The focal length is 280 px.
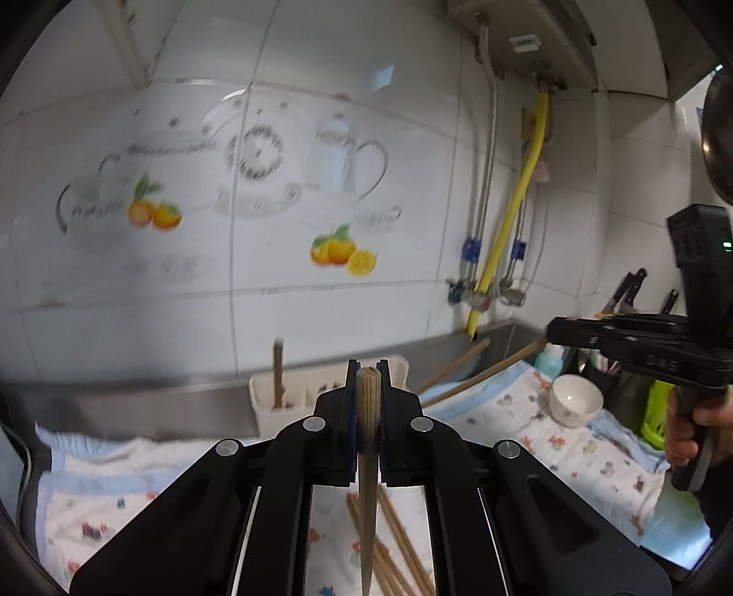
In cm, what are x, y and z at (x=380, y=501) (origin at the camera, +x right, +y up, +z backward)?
(1.4, -25.1, -28.0)

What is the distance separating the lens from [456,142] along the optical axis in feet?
1.333

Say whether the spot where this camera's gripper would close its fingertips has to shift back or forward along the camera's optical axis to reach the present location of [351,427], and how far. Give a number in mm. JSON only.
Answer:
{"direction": "back", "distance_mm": 49}

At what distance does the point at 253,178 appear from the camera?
27.5cm

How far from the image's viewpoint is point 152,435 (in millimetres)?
258

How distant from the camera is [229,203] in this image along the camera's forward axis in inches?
10.64

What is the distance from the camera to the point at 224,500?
48 millimetres

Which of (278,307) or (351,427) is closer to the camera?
(351,427)

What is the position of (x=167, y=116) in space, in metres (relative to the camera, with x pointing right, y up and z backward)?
(-0.213, 0.191, -0.194)

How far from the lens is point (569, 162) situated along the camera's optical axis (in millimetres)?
487

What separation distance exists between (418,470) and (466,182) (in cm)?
47.8

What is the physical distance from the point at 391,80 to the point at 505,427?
0.593 meters

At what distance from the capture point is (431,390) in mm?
519

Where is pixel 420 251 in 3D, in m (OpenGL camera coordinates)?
(0.081, 0.072, -0.437)

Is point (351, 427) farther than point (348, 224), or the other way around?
point (348, 224)

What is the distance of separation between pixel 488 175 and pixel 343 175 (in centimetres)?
24.4

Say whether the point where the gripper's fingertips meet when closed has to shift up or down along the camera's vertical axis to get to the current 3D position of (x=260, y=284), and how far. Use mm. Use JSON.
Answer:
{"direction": "up", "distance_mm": 50}

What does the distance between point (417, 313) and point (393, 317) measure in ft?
0.168

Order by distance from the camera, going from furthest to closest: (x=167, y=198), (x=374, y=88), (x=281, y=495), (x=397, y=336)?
(x=397, y=336)
(x=374, y=88)
(x=167, y=198)
(x=281, y=495)

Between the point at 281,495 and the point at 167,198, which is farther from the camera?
the point at 167,198

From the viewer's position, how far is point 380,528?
0.803 feet

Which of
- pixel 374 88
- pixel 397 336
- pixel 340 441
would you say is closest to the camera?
pixel 340 441

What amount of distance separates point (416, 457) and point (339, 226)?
31.6 cm

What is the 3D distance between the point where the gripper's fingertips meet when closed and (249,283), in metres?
0.236

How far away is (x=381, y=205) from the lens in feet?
1.225

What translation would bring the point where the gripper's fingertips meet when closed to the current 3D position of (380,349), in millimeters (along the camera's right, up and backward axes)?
(19, -51, -324)

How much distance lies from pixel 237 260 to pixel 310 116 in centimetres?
19.1
